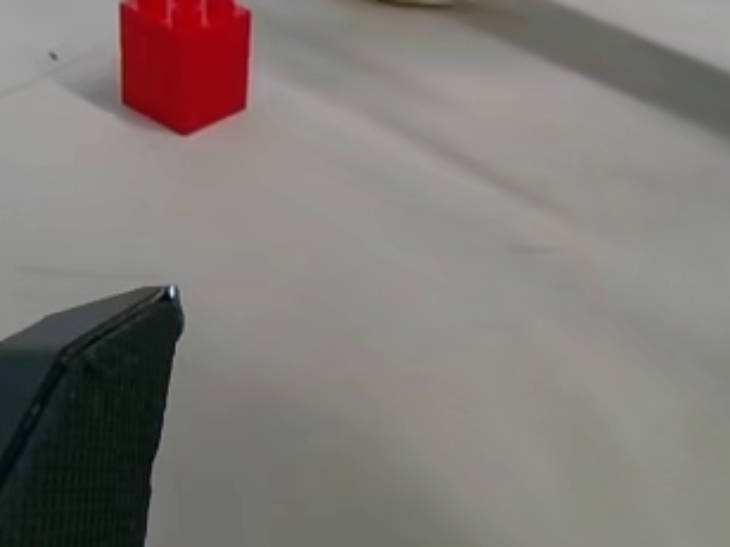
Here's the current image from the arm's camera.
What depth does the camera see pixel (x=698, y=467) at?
8.8 in
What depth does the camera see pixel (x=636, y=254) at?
11.7 in
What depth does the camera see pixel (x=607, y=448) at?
8.9 in
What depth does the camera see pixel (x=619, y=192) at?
12.9 in
